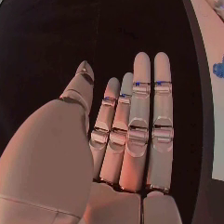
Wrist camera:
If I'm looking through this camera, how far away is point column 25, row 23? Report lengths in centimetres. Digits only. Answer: 69.2
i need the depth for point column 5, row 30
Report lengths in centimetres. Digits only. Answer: 73.1
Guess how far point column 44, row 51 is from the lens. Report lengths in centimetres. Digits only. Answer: 58.8
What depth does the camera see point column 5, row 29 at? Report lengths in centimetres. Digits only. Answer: 73.9
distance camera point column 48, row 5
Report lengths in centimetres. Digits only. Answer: 69.5
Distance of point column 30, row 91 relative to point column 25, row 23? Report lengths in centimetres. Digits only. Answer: 52.1
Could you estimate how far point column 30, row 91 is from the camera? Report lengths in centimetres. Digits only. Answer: 53.8
